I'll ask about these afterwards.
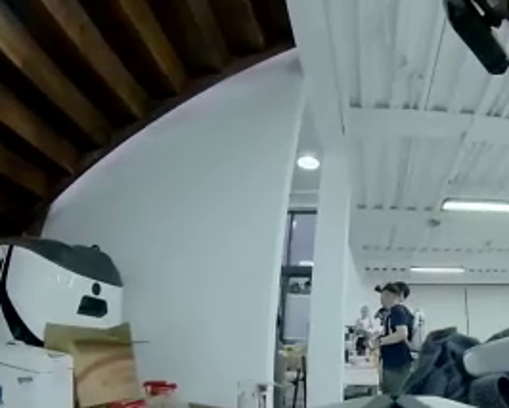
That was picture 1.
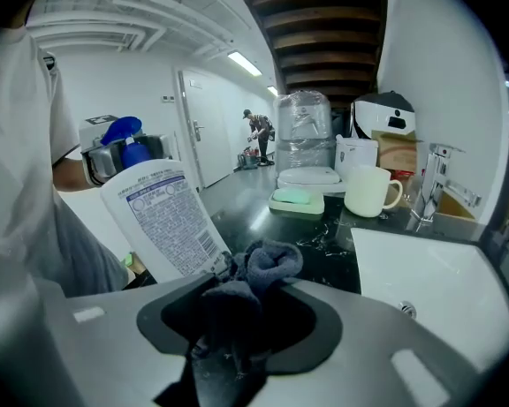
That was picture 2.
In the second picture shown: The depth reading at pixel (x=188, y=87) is 155cm.
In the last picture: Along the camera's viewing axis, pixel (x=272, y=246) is 10cm out.
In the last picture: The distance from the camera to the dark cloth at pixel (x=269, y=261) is 9cm.
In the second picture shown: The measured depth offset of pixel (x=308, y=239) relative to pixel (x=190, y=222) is 10cm.
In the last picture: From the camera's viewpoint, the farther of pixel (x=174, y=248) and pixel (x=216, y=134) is pixel (x=216, y=134).
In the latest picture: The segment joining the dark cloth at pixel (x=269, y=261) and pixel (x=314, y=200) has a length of 24cm.
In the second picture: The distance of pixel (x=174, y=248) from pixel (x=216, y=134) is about 263cm.
